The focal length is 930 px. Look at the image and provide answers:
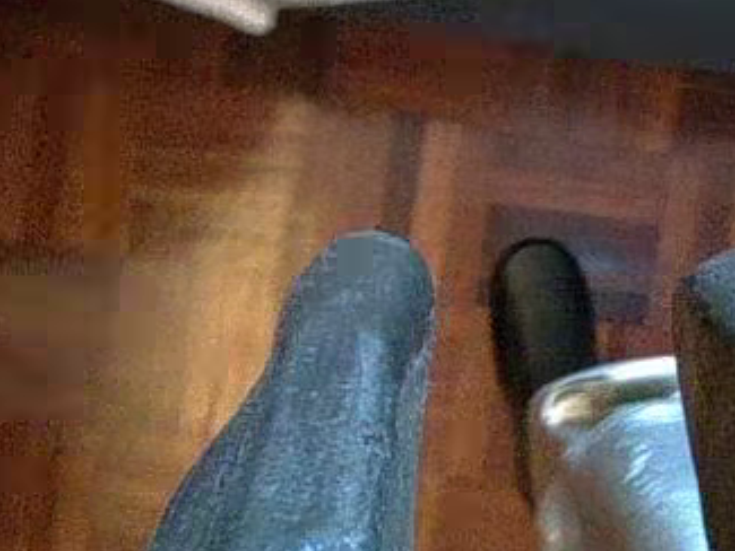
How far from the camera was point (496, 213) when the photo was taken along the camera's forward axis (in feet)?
2.179

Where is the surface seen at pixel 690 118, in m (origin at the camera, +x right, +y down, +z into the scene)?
(0.235, -0.115, 0.638)

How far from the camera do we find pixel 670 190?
64.5 centimetres

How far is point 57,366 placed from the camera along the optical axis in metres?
0.712

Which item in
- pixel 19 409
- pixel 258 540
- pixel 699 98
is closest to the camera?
pixel 258 540

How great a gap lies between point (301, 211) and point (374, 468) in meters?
0.621

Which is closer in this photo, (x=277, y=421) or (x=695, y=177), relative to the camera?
(x=277, y=421)

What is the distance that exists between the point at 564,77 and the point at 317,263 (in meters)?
0.588

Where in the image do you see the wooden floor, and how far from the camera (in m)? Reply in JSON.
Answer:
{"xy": [98, 263], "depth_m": 0.703}

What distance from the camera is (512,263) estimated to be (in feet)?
2.127

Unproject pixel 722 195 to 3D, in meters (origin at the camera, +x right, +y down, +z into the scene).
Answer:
(0.260, -0.059, 0.640)

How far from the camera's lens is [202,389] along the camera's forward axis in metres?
0.699

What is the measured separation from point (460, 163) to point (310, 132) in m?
0.112

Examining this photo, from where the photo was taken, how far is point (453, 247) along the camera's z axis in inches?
26.38

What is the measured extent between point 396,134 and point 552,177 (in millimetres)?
119

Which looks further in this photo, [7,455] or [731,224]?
[7,455]

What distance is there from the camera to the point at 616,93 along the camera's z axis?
2.110 ft

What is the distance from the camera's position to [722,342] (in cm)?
8.3
